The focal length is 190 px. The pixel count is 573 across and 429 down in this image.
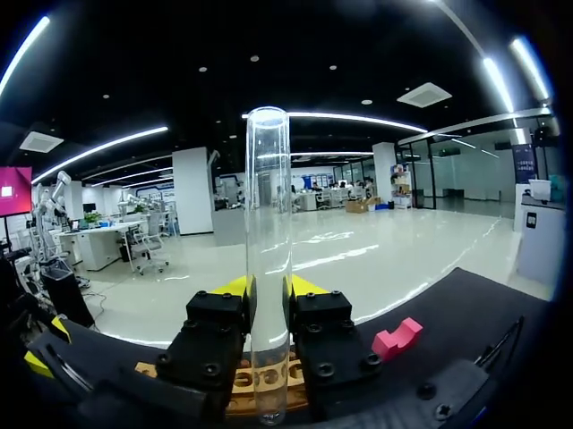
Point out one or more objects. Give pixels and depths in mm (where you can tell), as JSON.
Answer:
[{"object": "clear glass test tube", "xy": [269, 179]}, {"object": "small pink block", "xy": [396, 340], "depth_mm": 192}, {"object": "wooden rack", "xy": [240, 376]}]

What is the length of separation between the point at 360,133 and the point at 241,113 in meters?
3.553

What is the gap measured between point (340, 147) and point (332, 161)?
0.508 meters

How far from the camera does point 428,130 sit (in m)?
4.015

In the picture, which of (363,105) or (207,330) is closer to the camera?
(207,330)

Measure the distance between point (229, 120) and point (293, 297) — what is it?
427.6 cm

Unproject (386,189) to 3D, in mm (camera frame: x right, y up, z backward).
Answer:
(3687, 610, -5486)

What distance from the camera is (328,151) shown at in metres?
5.257

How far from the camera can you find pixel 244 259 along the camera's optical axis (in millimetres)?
2886

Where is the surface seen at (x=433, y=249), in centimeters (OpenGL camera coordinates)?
(246.2, -64.6, -211.2)

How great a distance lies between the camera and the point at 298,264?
98.49 inches

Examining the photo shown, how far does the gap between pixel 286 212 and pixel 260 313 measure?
5.1 centimetres

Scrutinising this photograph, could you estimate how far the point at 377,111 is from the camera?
11.565 feet

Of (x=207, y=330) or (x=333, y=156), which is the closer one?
(x=207, y=330)

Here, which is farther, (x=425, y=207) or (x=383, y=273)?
(x=425, y=207)

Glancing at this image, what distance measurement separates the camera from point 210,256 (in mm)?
3107

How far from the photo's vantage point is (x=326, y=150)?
5253mm

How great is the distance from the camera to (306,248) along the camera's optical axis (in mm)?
3111
